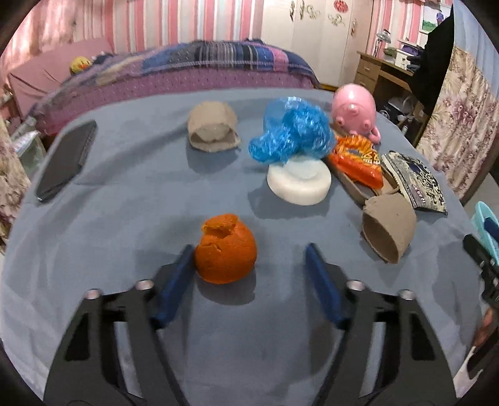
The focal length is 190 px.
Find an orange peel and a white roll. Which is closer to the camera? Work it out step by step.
Orange peel: at (226, 250), depth ≈ 10.3 cm
White roll: at (299, 183), depth ≈ 15.6 cm
Compare the depths: 10.3 < 15.6
Closer: orange peel
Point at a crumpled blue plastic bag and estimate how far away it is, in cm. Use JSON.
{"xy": [290, 134], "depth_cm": 14.2}
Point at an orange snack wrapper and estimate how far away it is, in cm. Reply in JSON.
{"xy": [355, 159], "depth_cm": 17.7}
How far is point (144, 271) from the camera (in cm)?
11.0
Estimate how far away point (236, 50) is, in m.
0.844
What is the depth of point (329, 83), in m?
2.200
